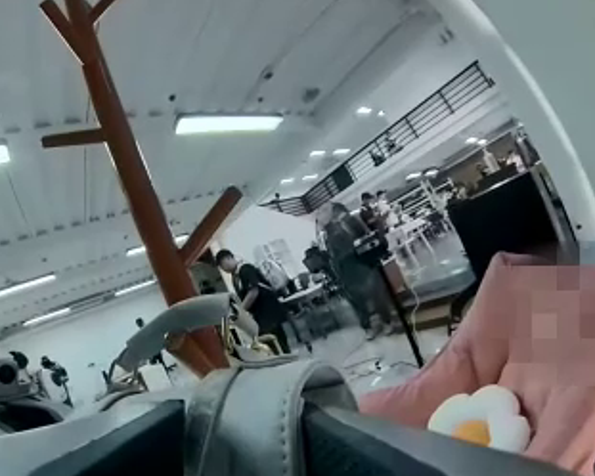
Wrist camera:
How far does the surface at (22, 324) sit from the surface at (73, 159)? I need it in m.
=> ~3.774 meters
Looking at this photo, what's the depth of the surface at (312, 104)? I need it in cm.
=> ~348.6 centimeters
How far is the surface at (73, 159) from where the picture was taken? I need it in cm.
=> ~208.3 centimeters
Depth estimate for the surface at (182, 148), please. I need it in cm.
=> ~290.4 centimeters
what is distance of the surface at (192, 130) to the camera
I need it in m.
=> ~2.189 meters
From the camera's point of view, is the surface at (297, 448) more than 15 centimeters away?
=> no
